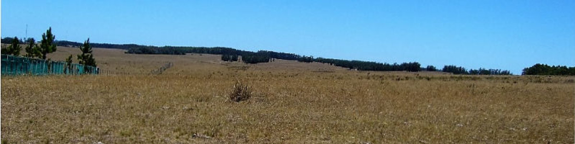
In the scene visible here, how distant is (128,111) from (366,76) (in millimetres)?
53356

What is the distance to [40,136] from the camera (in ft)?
35.9

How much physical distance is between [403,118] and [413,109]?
3957mm

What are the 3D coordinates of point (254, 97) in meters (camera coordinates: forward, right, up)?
(23.81, -1.58, -1.23)

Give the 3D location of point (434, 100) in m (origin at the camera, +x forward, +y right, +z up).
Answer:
(27.47, 8.15, -1.55)

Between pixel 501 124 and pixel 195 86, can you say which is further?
pixel 195 86

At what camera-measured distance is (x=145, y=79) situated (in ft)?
112

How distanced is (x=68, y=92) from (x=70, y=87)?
2.48 meters

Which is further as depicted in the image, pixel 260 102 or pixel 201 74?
pixel 201 74

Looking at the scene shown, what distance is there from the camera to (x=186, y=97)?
72.2ft

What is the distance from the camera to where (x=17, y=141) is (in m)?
10.2

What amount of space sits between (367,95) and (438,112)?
21.8ft

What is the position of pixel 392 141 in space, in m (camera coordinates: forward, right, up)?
(12.92, 2.74, -1.82)

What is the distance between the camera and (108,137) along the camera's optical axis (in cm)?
1141

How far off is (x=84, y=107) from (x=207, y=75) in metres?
36.6

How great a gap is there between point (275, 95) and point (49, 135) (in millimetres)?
15062

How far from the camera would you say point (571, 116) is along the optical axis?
2222 cm

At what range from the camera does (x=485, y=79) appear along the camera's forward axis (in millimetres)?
58156

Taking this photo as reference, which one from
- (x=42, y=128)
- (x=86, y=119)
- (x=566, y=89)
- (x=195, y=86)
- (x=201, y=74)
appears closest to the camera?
(x=42, y=128)

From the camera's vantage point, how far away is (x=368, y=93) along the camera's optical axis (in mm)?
29141

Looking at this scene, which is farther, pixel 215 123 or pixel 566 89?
pixel 566 89

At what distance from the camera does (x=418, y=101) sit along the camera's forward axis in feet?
86.9

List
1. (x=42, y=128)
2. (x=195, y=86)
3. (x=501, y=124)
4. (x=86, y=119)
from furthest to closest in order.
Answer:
(x=195, y=86) → (x=501, y=124) → (x=86, y=119) → (x=42, y=128)
